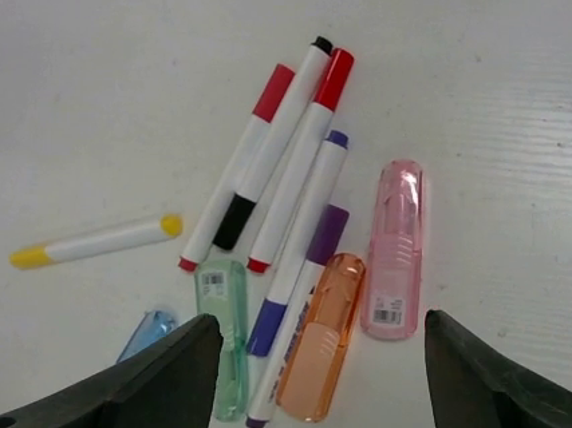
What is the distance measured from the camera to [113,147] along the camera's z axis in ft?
1.095

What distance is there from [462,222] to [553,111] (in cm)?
6.5

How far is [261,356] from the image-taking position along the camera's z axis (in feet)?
0.899

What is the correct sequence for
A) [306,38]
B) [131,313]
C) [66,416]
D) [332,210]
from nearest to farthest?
[66,416] → [332,210] → [306,38] → [131,313]

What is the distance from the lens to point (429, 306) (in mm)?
246

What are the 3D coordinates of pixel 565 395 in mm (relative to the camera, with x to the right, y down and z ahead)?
(46, 30, 81)

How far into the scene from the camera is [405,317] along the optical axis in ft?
0.794

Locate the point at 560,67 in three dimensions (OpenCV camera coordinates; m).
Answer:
(0.126, -0.068, 0.236)

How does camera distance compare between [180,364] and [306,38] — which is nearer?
[180,364]

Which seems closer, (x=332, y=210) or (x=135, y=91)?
(x=332, y=210)

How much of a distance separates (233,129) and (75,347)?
0.164 m

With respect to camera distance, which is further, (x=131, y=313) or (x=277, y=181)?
(x=131, y=313)

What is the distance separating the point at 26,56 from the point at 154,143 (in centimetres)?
12.3

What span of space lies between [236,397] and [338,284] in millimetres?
84

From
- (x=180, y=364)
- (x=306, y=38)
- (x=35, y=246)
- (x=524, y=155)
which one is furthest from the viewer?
(x=35, y=246)

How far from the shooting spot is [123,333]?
31.6 cm

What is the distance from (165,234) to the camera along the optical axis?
30.3cm

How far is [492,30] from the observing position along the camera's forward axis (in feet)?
0.823

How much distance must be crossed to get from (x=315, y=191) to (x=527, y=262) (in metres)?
0.108

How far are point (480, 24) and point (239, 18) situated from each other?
0.133 meters

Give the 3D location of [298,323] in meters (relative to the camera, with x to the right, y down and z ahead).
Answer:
(0.006, 0.056, 0.269)

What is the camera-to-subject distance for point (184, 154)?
31.3 cm

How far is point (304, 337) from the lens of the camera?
0.850ft
